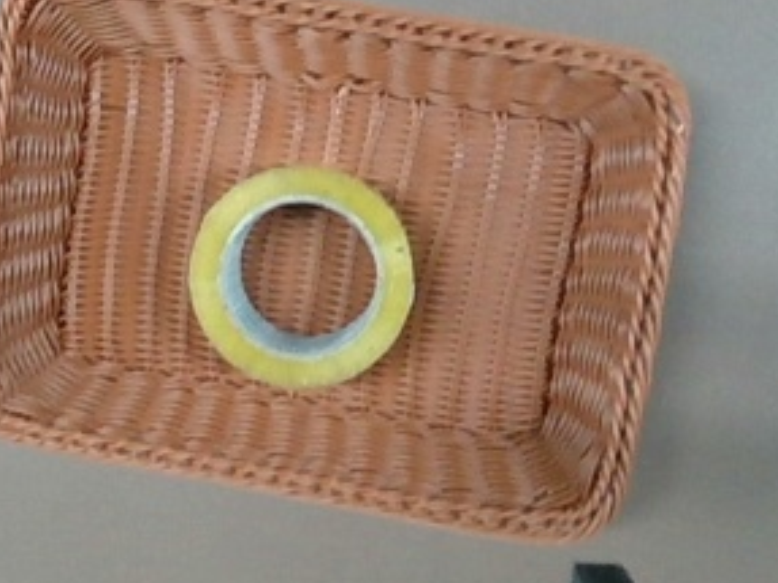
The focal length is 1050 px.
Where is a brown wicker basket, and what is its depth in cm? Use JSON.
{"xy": [527, 155], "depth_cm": 56.8}
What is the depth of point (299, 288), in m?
0.581
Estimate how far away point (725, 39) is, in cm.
55.6
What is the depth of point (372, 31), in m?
0.516
